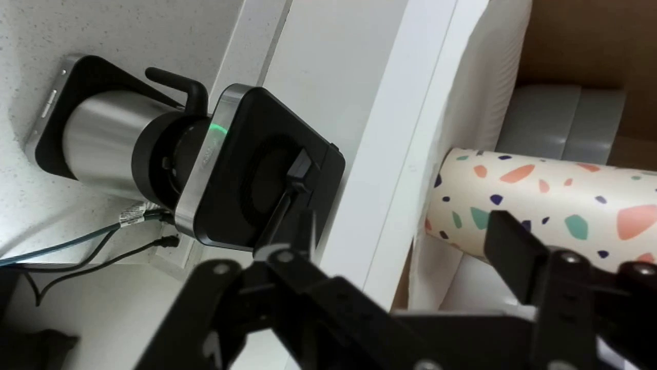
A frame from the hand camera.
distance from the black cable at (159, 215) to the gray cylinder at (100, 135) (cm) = 22.7
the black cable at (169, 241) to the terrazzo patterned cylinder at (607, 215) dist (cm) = 69.8
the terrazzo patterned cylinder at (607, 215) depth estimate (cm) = 17.4
